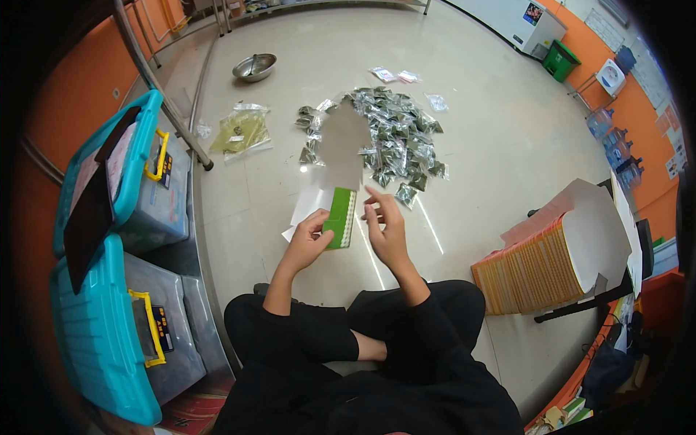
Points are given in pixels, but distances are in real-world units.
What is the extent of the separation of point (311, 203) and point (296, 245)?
0.717ft

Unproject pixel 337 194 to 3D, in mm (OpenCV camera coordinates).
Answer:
(-19, -39, 381)

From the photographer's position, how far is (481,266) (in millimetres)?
580

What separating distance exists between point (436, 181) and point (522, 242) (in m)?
0.390

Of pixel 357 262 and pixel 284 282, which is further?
pixel 357 262

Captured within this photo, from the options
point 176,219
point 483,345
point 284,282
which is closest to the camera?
point 284,282

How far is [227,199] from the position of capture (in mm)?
682

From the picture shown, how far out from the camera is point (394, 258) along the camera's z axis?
35.4cm

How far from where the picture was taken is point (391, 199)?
37.7cm

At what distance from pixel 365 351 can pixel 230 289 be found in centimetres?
41.5

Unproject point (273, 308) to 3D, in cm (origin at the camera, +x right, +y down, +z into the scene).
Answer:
(-12.9, 15.6, 34.6)

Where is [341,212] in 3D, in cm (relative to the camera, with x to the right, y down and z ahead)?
(-1.2, -0.9, 39.4)

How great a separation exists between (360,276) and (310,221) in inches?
13.38

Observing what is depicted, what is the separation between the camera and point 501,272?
0.495 m

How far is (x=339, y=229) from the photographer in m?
0.399

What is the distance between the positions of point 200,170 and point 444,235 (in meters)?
0.919

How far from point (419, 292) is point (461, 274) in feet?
1.237

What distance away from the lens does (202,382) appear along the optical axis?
13.45 inches

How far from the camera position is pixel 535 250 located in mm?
377

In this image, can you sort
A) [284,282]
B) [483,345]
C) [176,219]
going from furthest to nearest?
1. [483,345]
2. [176,219]
3. [284,282]

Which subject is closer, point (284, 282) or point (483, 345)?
point (284, 282)

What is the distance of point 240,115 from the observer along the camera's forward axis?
2.594 ft

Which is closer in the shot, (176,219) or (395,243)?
(395,243)
